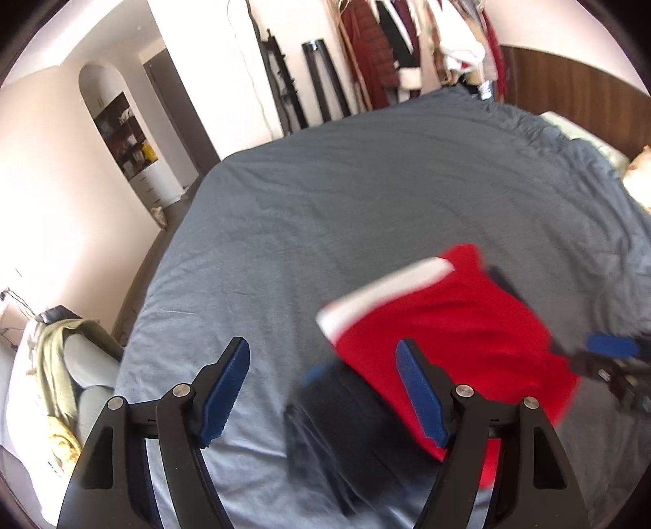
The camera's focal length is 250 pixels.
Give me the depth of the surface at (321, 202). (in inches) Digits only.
23.5

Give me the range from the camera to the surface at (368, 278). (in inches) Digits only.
15.8

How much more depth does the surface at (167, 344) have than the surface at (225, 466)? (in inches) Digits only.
7.0

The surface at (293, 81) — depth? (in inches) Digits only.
47.4

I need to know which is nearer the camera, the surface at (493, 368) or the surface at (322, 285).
surface at (493, 368)

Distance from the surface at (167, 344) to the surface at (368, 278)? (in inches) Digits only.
16.4

